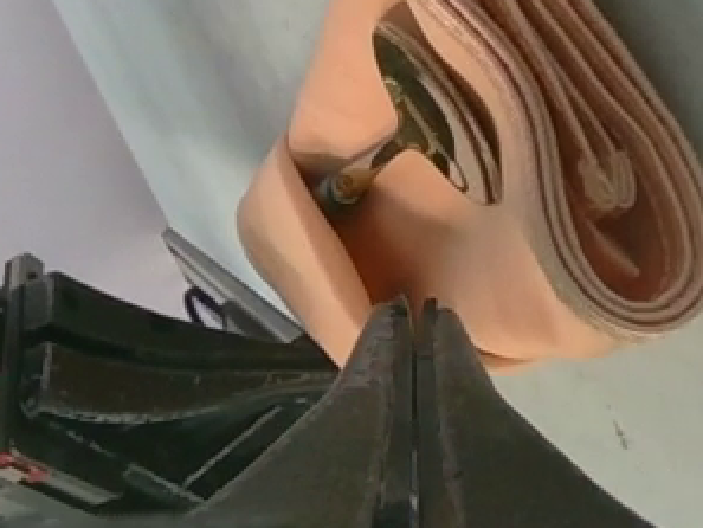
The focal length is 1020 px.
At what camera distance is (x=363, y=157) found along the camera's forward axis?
0.253 m

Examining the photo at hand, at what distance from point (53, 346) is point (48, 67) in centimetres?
59.2

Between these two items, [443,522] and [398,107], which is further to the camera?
[398,107]

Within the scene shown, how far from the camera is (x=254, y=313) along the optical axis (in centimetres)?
64.4

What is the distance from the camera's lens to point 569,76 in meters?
0.141

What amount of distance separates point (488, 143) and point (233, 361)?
20.1 cm

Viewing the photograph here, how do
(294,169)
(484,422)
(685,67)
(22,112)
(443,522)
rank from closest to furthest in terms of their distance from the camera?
(443,522), (484,422), (685,67), (294,169), (22,112)

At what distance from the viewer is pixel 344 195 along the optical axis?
0.886 ft

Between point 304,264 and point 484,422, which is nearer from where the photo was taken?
point 484,422

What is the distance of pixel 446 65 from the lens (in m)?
0.168

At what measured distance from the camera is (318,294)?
28.9cm

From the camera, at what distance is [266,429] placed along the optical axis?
14.37 inches

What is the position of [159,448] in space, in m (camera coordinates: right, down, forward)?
(-0.063, 0.061, 0.349)

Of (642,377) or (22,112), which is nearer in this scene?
(642,377)

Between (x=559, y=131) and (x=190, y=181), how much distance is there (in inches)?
19.10

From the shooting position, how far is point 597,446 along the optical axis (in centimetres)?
24.2

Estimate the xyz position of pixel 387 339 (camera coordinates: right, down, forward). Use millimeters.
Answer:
(5, 9, 126)

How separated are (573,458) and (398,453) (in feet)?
0.583

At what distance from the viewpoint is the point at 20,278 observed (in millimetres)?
356

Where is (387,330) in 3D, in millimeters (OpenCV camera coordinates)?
(5, 8, 131)

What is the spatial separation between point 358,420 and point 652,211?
0.204 feet

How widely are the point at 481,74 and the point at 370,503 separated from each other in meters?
0.085

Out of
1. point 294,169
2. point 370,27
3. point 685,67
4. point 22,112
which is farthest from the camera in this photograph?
point 22,112
